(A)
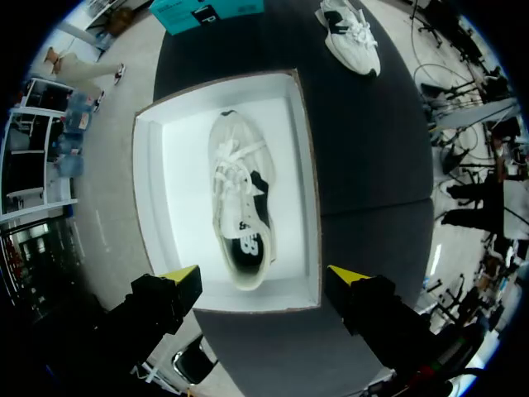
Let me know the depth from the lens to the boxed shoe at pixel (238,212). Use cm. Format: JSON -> {"result_cm": 24}
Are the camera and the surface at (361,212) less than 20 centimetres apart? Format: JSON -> {"result": false}
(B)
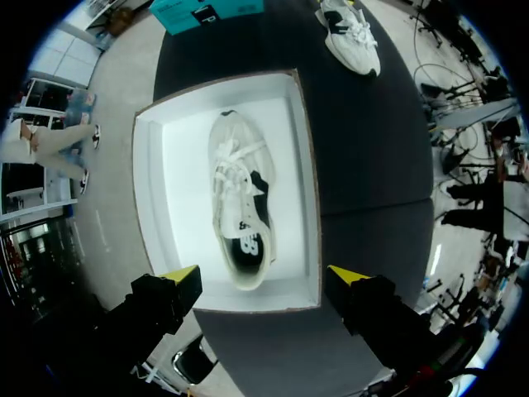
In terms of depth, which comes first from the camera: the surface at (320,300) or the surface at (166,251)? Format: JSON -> {"result": "surface at (320,300)"}
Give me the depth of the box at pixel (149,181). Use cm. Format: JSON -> {"result_cm": 28}
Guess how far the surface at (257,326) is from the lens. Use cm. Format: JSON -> {"result_cm": 37}
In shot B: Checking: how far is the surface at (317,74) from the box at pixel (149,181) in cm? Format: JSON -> {"result_cm": 41}
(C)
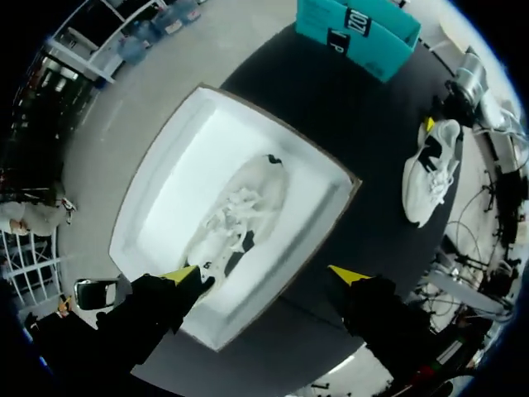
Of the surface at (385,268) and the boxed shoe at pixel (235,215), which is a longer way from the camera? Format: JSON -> {"result": "surface at (385,268)"}
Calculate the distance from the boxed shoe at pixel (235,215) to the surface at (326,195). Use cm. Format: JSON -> {"result_cm": 17}
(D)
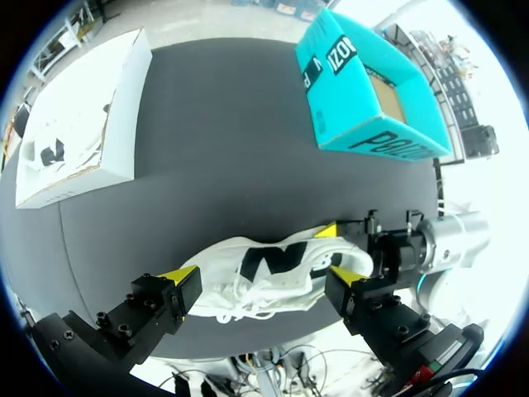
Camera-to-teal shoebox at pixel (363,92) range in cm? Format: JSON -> {"result_cm": 16}
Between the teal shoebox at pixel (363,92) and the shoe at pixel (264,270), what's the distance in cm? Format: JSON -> {"result_cm": 26}
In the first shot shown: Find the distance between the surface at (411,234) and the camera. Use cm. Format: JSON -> {"result_cm": 32}
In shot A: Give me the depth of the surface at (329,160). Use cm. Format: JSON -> {"result_cm": 31}
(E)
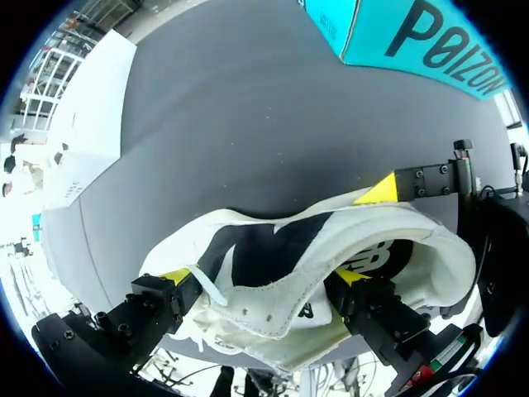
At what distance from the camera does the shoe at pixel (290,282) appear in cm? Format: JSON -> {"result_cm": 7}
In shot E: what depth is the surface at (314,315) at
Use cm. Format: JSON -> {"result_cm": 8}
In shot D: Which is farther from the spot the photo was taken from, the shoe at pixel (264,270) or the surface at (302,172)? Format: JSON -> {"result": "surface at (302,172)"}
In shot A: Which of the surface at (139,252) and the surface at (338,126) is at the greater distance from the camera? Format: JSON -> {"result": "surface at (139,252)"}
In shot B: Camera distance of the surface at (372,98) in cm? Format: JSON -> {"result_cm": 28}
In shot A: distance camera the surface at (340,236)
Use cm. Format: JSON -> {"result_cm": 33}
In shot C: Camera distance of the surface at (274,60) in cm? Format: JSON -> {"result_cm": 31}
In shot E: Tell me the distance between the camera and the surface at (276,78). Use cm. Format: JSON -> {"result_cm": 15}
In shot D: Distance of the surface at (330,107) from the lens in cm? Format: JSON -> {"result_cm": 24}
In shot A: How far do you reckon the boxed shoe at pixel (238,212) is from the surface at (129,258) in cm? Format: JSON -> {"result_cm": 42}
